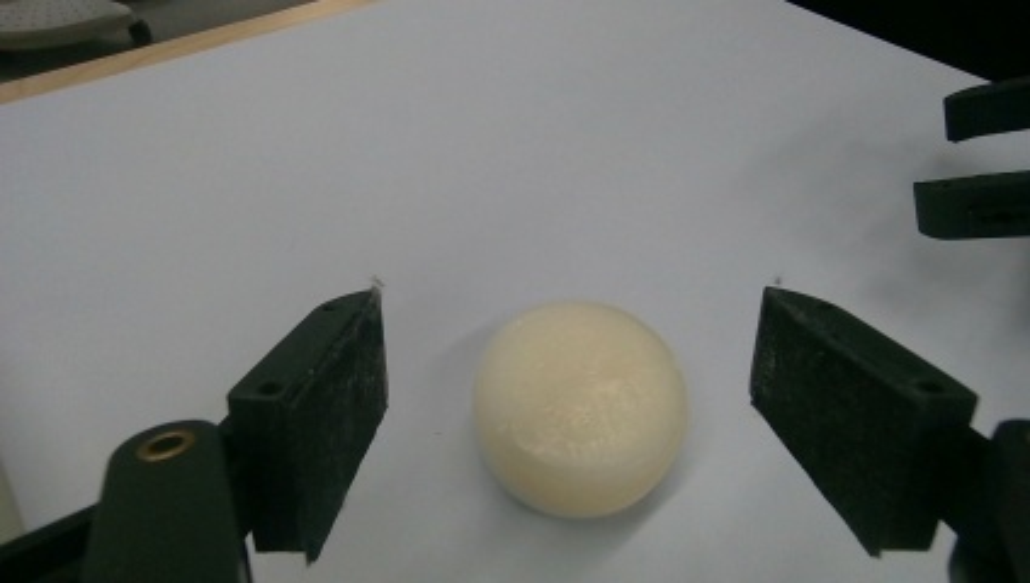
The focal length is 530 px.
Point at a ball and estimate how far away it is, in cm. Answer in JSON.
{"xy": [581, 406], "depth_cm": 15.2}
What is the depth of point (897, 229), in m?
0.250
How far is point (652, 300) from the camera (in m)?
0.219
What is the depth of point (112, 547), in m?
0.049
